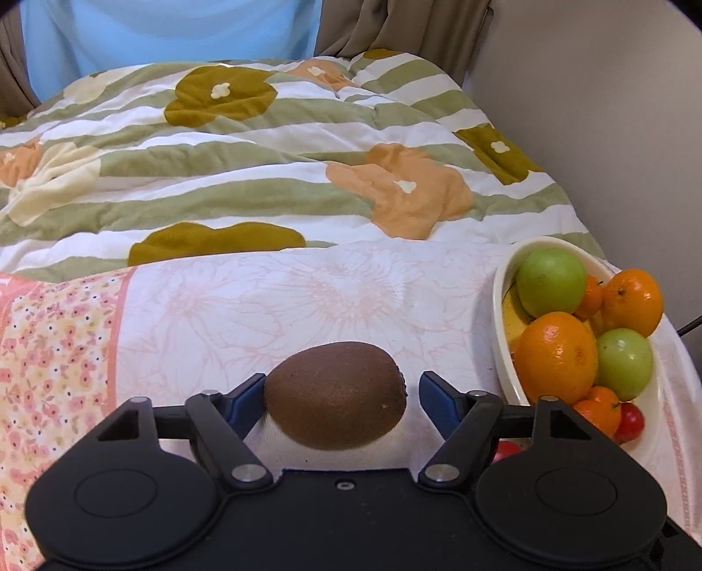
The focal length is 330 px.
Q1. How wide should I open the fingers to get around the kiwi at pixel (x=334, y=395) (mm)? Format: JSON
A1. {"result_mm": 63}

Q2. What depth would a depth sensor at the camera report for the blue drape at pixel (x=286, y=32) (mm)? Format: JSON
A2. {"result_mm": 912}

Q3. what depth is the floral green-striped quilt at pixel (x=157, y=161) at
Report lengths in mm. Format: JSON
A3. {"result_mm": 475}

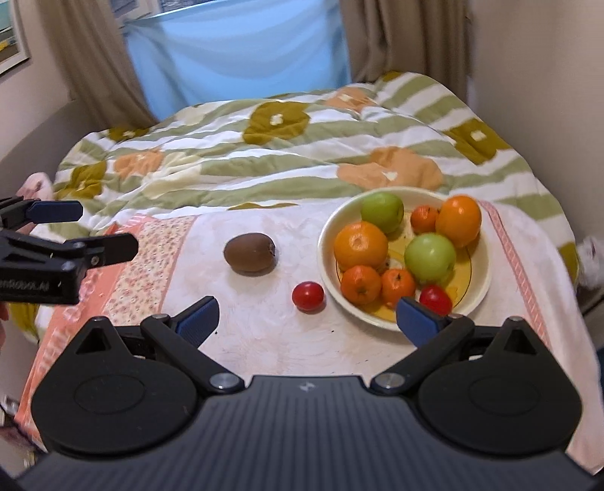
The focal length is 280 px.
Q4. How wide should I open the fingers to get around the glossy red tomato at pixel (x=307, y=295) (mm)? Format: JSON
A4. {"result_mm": 34}

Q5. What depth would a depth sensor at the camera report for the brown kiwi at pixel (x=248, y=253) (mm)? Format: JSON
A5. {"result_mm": 329}

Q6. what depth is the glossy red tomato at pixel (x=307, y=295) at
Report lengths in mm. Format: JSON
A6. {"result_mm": 287}

